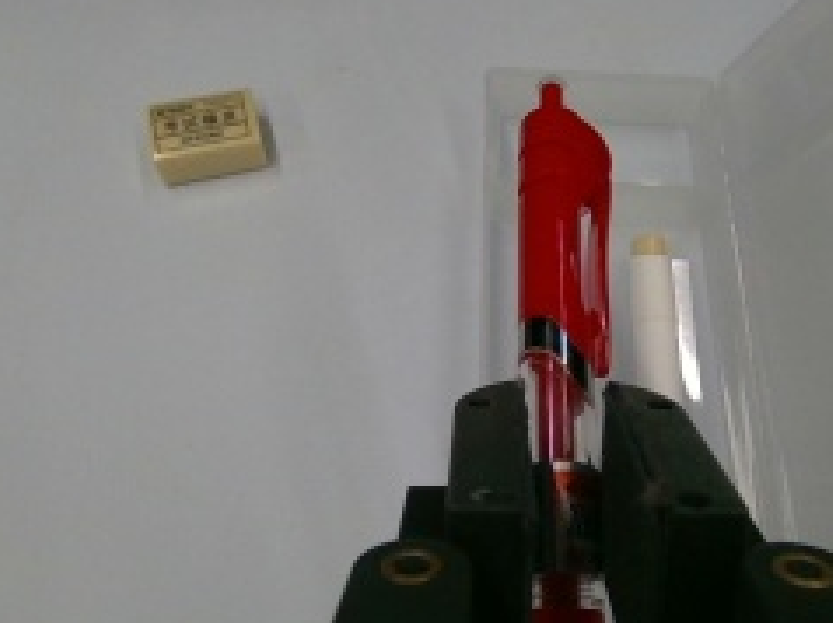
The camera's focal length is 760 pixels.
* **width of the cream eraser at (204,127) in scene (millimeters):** 23
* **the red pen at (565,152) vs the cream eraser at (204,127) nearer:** red pen
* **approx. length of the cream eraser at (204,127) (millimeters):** 33
